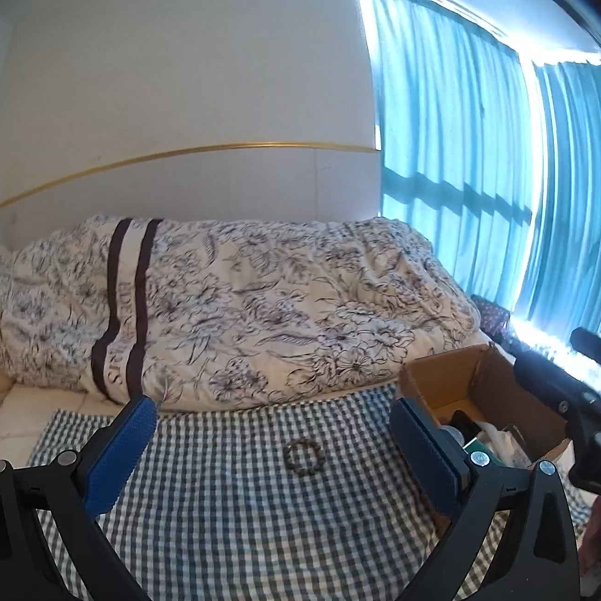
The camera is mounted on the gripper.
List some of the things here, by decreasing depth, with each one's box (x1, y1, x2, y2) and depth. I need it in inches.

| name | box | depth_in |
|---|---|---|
| brown cardboard box | [399, 345, 569, 461] | 18.8 |
| checkered cloth | [30, 385, 437, 601] | 14.6 |

